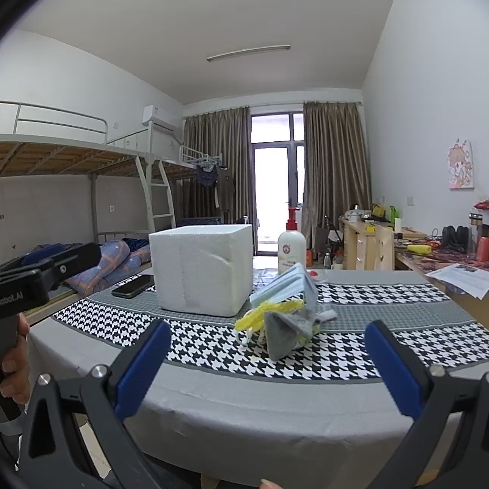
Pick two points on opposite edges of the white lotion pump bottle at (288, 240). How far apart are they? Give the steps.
Real size ≈ 6.6 cm
Opposite edges: (278, 240), (305, 240)
Size in the image = 305 - 278 = 27 px
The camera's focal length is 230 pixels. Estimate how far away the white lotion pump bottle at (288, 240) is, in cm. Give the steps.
Distance = focal length * real size / size in the image = 230 * 6.6 / 27 = 56.2 cm
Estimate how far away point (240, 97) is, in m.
3.610
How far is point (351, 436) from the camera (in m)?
0.165
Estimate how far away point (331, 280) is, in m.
0.626
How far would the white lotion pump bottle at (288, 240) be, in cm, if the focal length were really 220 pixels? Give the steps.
Distance = focal length * real size / size in the image = 220 * 6.6 / 27 = 53.8 cm
